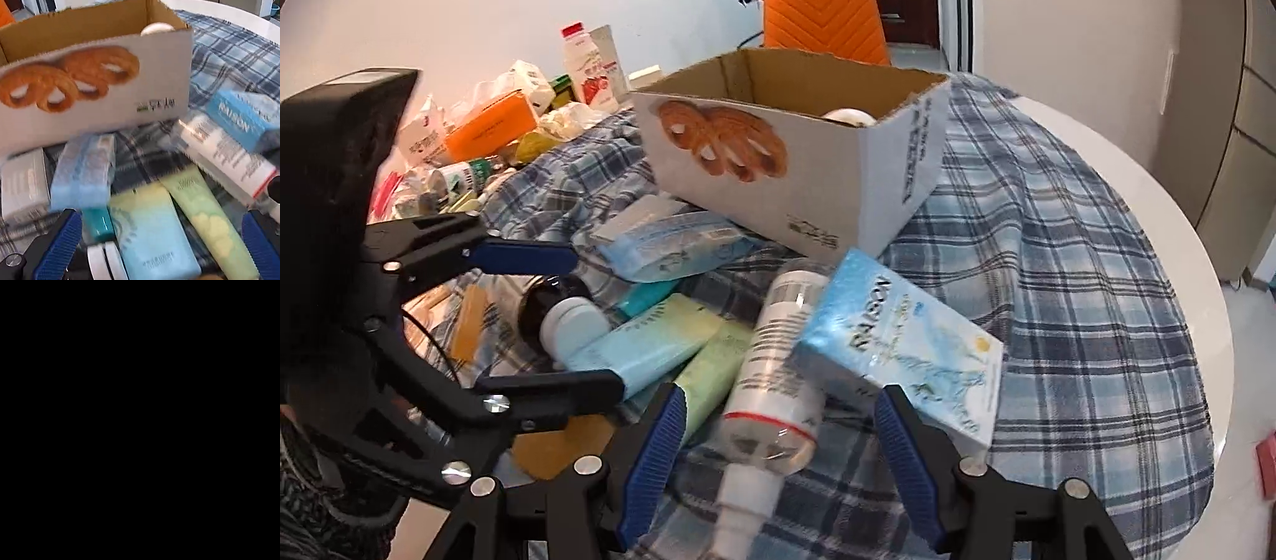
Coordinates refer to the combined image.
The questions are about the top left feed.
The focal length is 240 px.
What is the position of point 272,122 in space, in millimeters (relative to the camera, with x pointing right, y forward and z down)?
(101, 161, -15)

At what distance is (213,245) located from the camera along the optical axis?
0.141 metres

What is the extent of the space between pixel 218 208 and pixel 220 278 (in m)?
0.051

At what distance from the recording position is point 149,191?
18.4 centimetres

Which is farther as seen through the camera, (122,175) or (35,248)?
(122,175)

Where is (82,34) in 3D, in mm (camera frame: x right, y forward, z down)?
(-74, 270, -132)

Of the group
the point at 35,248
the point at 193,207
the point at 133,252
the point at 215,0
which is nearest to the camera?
the point at 35,248

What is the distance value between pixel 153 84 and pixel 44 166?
4.62 inches

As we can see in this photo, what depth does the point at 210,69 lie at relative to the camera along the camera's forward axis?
0.919 feet

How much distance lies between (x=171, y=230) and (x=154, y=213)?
0.069ft

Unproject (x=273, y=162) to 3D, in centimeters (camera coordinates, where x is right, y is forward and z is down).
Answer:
(12.2, 19.1, 2.0)

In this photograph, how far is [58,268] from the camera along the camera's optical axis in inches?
3.25

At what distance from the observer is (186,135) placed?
181 mm

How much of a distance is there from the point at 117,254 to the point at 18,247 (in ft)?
0.338

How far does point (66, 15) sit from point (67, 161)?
0.185 metres

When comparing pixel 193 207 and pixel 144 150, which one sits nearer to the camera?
pixel 193 207

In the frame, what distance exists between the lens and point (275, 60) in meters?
0.298

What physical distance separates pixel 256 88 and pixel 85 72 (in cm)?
18.0

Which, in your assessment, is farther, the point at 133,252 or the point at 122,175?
the point at 122,175

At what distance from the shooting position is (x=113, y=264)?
0.116 meters

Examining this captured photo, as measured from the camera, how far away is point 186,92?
0.674ft

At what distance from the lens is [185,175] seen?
0.613ft

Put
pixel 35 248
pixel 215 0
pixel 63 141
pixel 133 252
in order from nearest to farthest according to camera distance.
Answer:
1. pixel 35 248
2. pixel 133 252
3. pixel 63 141
4. pixel 215 0
